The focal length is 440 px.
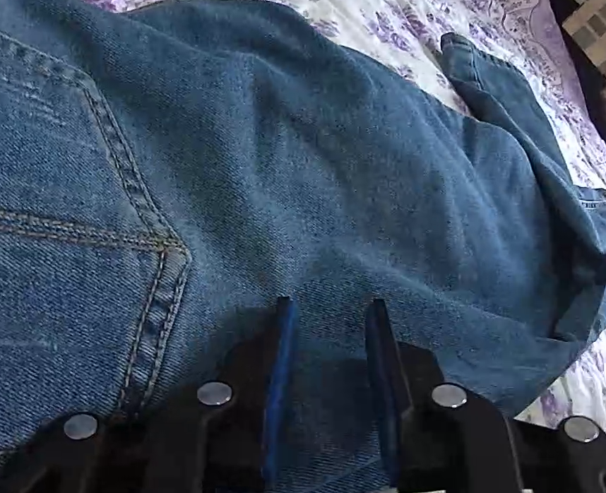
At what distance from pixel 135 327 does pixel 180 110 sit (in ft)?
0.199

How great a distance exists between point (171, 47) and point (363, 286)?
0.094m

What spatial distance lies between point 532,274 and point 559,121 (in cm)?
43.7

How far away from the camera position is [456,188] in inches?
6.46

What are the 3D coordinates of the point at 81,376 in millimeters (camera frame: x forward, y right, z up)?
(76, -44, -27)

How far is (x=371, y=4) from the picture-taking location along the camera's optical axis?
0.305 m

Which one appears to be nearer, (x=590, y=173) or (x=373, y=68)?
(x=373, y=68)

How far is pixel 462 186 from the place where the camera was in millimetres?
169

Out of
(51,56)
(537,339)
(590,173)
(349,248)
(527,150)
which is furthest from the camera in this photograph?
(590,173)

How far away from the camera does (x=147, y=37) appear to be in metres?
0.113

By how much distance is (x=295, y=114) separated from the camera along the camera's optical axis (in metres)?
0.136

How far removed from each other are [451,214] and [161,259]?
0.107 metres

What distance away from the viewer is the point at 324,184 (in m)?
0.138

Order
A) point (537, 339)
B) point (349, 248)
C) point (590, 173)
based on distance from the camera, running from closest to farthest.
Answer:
1. point (349, 248)
2. point (537, 339)
3. point (590, 173)

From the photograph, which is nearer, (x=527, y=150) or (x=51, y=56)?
(x=51, y=56)

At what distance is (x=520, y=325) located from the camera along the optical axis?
16.0cm

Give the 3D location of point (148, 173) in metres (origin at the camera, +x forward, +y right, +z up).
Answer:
(0.108, -0.041, 0.019)

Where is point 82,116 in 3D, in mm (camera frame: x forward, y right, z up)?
(98, -57, 32)

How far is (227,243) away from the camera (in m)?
0.117

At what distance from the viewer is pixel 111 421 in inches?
3.06

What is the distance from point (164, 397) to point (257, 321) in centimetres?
3.4

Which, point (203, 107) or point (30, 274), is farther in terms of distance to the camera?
point (203, 107)

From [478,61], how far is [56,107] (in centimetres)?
34.6
